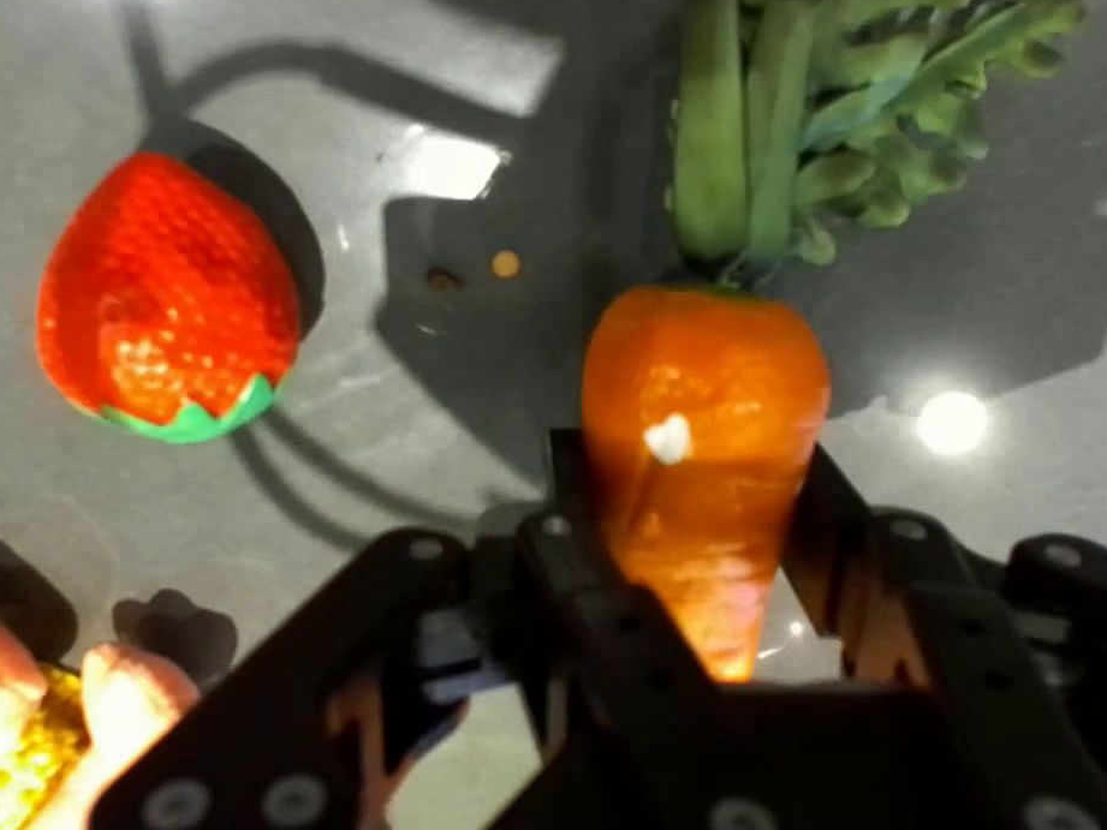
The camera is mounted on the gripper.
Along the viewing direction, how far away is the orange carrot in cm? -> The orange carrot appears at a camera distance of 13.5 cm.
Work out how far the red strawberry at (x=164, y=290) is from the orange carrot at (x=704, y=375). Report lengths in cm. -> The straight-line distance between the red strawberry and the orange carrot is 8.8 cm.
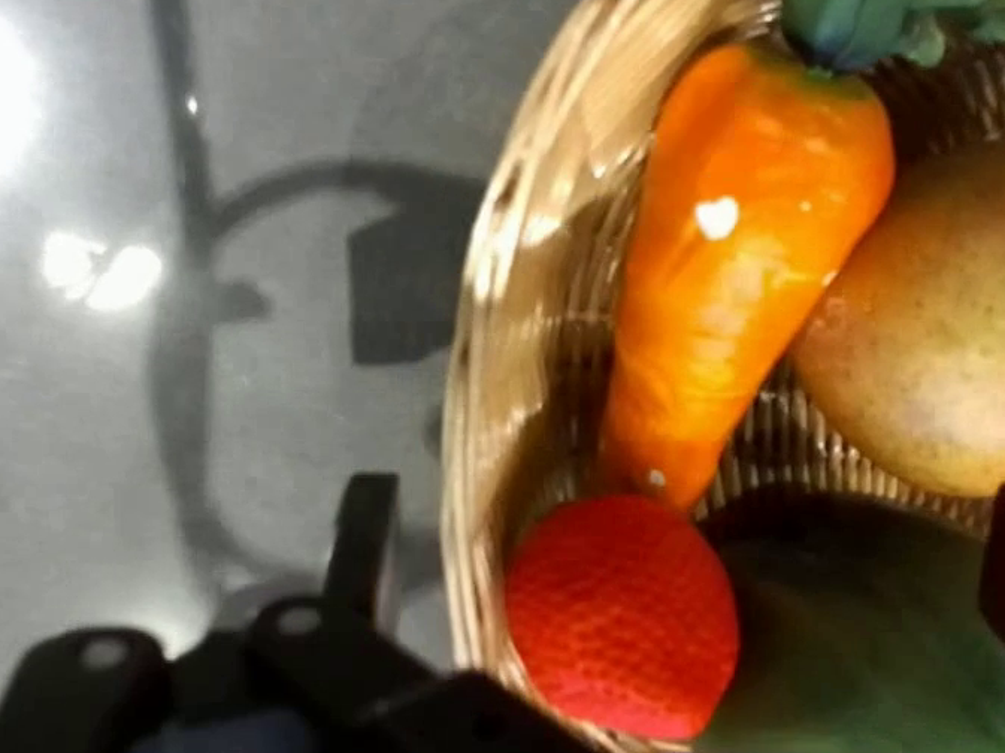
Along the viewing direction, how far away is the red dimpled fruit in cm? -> The red dimpled fruit appears at a camera distance of 19.2 cm.
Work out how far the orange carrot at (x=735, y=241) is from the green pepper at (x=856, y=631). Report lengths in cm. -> The straight-line distance between the orange carrot and the green pepper is 7.5 cm.
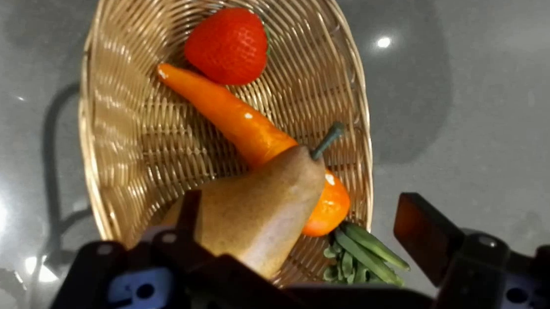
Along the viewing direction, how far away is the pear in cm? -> The pear appears at a camera distance of 16.4 cm.
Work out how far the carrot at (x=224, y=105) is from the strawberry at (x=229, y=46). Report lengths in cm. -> The straight-line distance between the carrot and the strawberry is 3.3 cm.
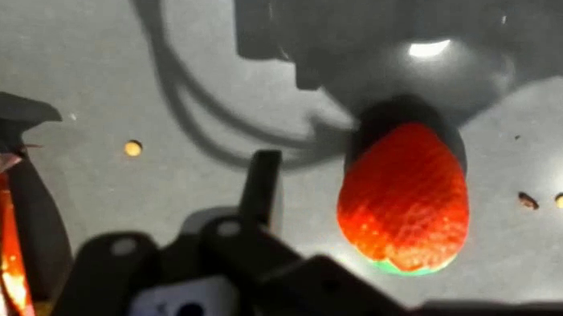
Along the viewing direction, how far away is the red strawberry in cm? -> The red strawberry appears at a camera distance of 18.4 cm.
